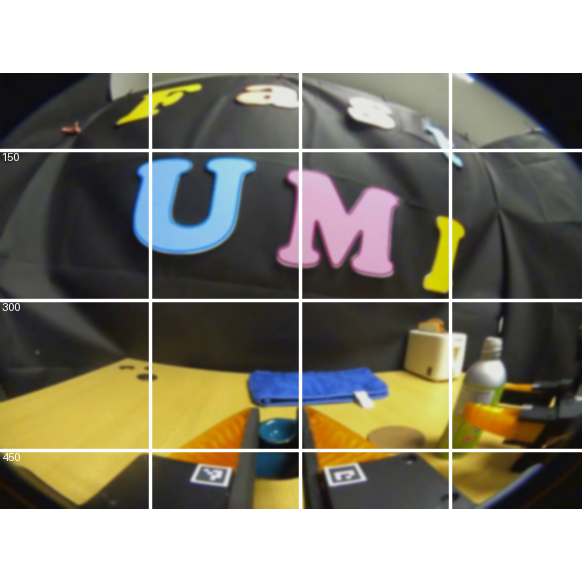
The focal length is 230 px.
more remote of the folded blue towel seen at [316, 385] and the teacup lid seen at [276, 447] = folded blue towel
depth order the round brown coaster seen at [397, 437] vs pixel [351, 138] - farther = pixel [351, 138]
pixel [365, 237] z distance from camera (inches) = 27.2
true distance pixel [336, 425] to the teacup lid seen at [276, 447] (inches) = 1.4
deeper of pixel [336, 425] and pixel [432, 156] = pixel [432, 156]
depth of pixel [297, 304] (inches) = 26.0
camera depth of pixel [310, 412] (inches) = 4.8
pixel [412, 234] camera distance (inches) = 28.8
